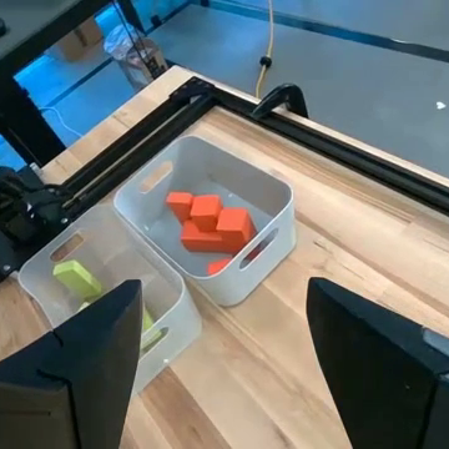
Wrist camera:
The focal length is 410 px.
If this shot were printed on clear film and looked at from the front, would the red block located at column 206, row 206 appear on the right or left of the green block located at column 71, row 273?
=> Right.
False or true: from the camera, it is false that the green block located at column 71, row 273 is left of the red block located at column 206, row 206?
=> False.
